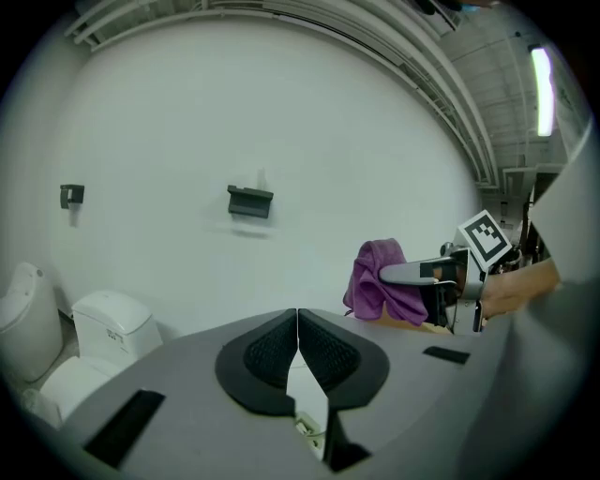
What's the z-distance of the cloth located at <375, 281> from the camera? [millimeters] The cloth located at <375, 281> sits about 185 millimeters away.
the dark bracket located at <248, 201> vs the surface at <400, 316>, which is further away Farther: the dark bracket located at <248, 201>
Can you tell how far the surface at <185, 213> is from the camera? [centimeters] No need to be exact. Somewhere near 46 centimeters.
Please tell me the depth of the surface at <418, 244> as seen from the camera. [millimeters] Somewhere near 863 millimeters.
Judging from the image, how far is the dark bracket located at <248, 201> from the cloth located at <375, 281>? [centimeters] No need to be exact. My estimate is 47 centimeters.
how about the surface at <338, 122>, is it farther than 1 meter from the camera no
